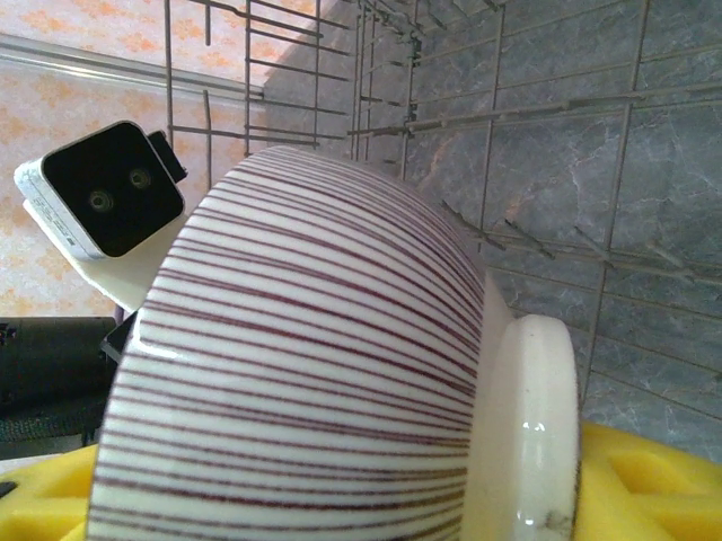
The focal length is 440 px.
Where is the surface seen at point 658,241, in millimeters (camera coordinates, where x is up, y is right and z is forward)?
(17, 194, 289)

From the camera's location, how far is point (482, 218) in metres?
0.41

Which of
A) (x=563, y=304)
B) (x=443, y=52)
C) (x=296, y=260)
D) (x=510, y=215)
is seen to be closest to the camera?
(x=296, y=260)

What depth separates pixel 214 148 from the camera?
2.844ft

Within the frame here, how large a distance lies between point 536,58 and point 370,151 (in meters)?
0.24

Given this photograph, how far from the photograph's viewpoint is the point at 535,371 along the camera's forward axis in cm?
7.0

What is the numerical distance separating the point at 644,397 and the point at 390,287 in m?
0.31

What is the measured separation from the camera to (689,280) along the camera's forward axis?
272mm

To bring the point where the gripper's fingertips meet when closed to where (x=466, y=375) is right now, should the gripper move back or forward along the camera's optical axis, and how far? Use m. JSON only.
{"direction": "back", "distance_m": 0.027}

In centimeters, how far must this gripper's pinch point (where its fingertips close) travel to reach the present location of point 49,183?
14.1

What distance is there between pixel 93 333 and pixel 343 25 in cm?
53.2

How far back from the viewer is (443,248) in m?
0.08

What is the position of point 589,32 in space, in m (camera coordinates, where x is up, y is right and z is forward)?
(0.174, 0.165, 0.323)

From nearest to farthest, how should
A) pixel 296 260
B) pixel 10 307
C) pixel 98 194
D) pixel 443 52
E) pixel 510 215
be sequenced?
1. pixel 296 260
2. pixel 98 194
3. pixel 510 215
4. pixel 443 52
5. pixel 10 307

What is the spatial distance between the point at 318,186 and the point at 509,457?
0.05 metres

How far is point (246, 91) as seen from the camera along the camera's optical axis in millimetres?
854

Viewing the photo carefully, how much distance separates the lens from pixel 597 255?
323 millimetres

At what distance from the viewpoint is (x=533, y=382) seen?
2.71 inches

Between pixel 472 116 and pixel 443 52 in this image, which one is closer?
pixel 472 116

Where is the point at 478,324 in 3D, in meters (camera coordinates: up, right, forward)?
(-0.009, 0.019, 0.073)

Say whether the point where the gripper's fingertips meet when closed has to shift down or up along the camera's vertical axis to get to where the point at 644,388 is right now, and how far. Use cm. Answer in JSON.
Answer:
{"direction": "down", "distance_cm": 4.8}

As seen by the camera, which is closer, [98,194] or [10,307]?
[98,194]

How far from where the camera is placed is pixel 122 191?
0.551ft

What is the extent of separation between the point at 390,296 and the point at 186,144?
881mm

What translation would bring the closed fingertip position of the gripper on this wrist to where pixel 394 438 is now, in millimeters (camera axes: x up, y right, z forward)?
(13, 3, -37)

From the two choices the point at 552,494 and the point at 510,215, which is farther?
the point at 510,215

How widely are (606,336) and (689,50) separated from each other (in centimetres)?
19.3
